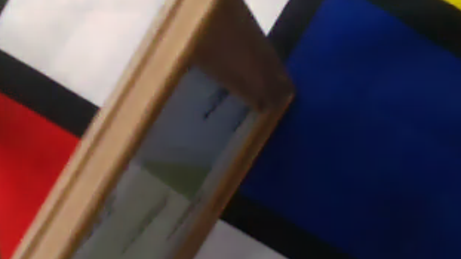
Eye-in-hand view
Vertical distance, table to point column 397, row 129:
0.000 metres.
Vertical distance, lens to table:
0.476 metres.
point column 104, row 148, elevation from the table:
0.248 metres.
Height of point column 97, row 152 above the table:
0.248 metres.
